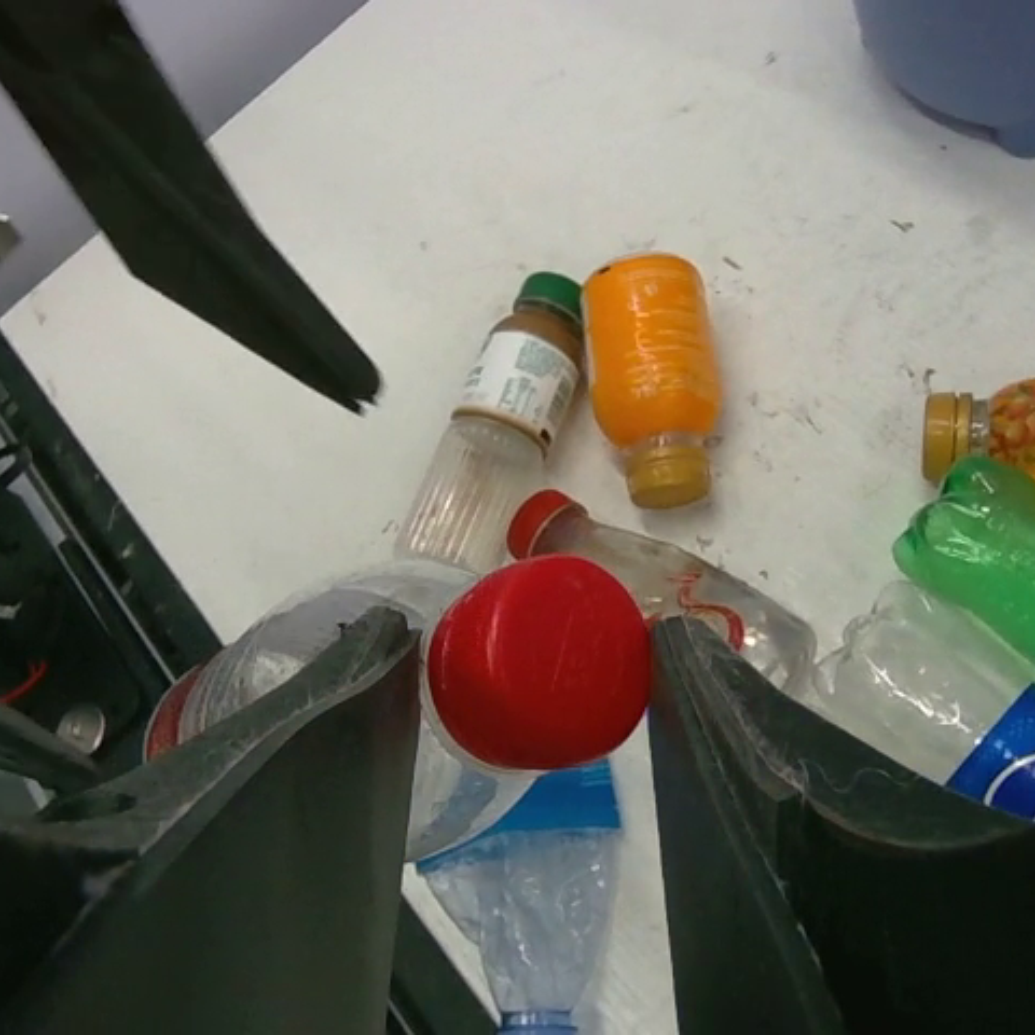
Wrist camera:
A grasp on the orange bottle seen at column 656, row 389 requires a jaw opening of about 60 millimeters.
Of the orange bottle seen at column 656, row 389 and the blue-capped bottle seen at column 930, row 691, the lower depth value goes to the blue-capped bottle.
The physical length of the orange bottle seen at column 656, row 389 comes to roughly 121 millimeters.
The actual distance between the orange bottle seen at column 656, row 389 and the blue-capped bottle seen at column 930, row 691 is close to 177 millimeters.
